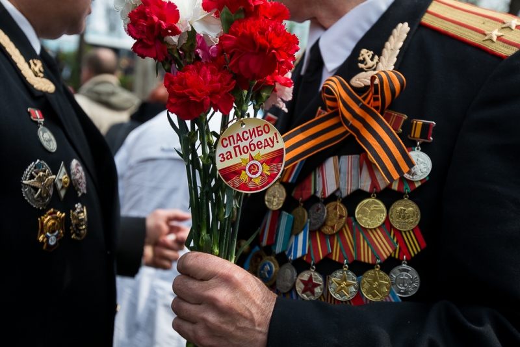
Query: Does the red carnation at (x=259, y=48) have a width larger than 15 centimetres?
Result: nope
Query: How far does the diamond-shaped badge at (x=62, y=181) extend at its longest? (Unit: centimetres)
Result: approx. 4.5 centimetres
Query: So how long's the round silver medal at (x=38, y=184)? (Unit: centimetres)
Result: approx. 5.2 centimetres
